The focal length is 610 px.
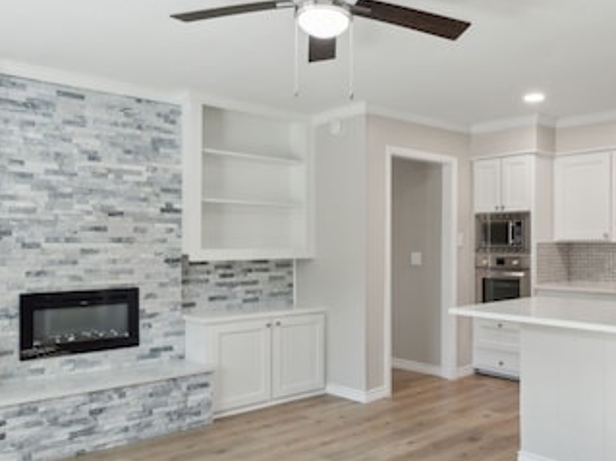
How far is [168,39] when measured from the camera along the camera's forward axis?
11.8 feet

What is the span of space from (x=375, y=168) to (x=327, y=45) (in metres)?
2.34

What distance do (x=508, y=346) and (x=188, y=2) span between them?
4.13 m

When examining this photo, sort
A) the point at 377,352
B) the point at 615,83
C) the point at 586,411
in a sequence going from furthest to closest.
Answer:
the point at 377,352
the point at 615,83
the point at 586,411

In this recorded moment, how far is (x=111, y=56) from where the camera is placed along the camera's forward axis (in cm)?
394

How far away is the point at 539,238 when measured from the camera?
5.45 meters

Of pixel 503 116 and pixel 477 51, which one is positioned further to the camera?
pixel 503 116

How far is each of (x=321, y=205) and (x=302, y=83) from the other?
4.22ft

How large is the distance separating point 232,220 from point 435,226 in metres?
1.99

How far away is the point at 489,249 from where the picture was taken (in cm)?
576

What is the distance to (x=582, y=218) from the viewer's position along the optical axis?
17.7ft

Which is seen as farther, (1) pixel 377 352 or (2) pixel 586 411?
(1) pixel 377 352

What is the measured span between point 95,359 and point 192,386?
707 millimetres

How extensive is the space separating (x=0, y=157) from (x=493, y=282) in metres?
4.18

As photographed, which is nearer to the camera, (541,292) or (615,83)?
(615,83)

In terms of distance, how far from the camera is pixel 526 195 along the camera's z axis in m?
5.44

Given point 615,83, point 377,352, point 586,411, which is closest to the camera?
point 586,411

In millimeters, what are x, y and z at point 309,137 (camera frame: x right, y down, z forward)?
(34, -831, 5527)

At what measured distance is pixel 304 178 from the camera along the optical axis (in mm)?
5541

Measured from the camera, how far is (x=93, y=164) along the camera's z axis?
4444 mm

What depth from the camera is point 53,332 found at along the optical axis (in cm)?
426

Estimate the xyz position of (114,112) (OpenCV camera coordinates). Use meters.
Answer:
(-1.38, -0.85, 4.55)

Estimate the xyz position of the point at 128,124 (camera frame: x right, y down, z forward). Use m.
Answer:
(-1.30, -0.78, 4.62)
